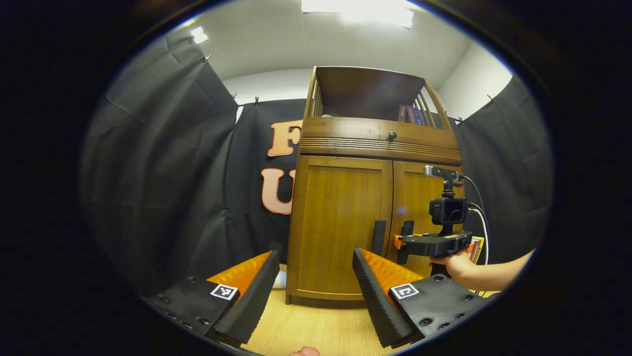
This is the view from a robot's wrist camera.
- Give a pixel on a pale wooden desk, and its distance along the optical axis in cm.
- The camera can't see the pale wooden desk from here.
